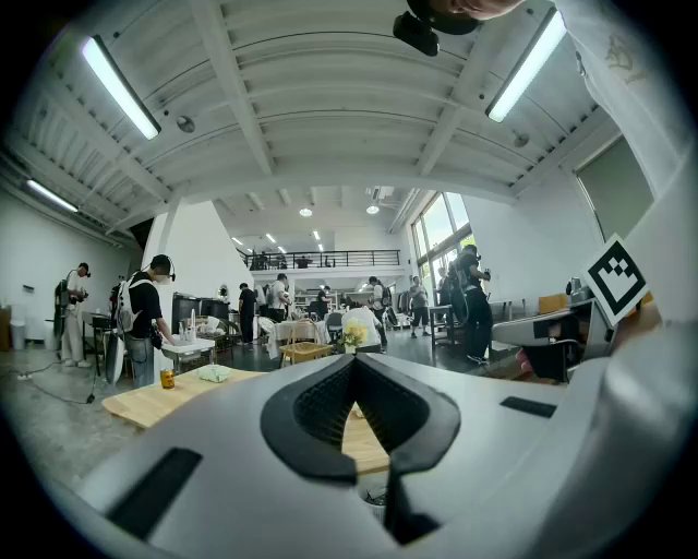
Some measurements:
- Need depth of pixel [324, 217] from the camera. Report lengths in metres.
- 5.668 metres
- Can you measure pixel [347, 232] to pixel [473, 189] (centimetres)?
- 427.2 centimetres
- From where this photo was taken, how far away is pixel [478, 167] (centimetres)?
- 174.0 centimetres
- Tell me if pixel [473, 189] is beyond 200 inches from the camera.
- No
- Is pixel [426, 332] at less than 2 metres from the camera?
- No
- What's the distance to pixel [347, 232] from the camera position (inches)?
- 224.4 inches
